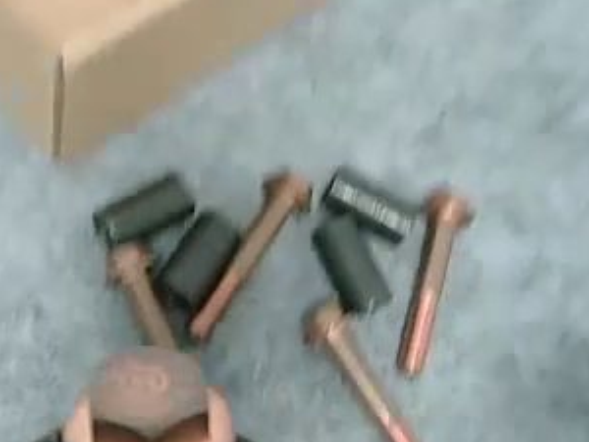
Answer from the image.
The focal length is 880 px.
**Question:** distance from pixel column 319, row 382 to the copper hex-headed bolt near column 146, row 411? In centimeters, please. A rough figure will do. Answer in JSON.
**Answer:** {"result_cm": 22}

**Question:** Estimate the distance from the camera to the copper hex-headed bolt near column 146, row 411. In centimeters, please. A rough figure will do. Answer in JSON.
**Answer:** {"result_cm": 11}

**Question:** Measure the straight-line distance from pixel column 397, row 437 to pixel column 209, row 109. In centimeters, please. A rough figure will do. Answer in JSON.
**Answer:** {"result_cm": 15}

